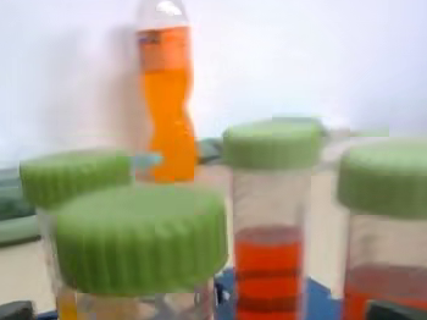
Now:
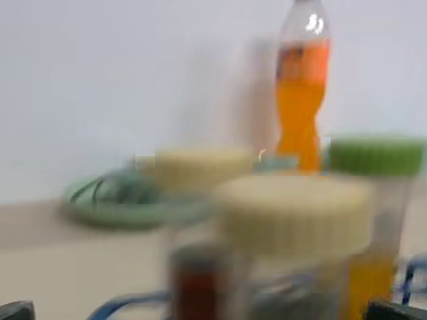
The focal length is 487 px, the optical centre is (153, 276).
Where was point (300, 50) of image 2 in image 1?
[157, 38]
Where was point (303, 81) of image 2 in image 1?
[165, 69]
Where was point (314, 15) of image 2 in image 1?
out of view
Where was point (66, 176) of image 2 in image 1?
out of view
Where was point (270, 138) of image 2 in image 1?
[148, 130]
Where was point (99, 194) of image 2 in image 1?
out of view
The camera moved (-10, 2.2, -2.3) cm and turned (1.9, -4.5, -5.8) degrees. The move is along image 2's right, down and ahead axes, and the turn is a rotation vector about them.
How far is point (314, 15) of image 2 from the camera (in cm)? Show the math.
In image 1: out of view, so can't triangulate
Estimated depth ≈ 56.4 cm
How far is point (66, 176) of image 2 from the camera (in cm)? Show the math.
In image 1: out of view, so can't triangulate
Estimated depth ≈ 59.9 cm
